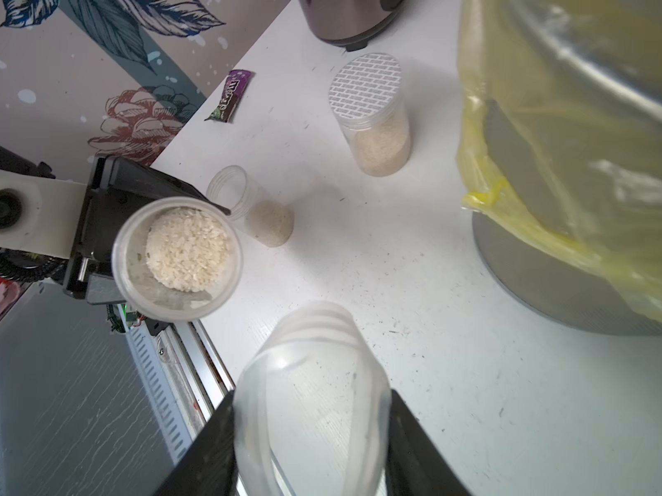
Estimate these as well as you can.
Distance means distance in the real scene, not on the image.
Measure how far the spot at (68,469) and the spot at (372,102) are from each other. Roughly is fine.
690 mm.
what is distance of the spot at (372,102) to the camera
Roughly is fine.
301 mm.
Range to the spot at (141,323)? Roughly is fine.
472 mm.
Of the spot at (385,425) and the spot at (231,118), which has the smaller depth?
The spot at (385,425).
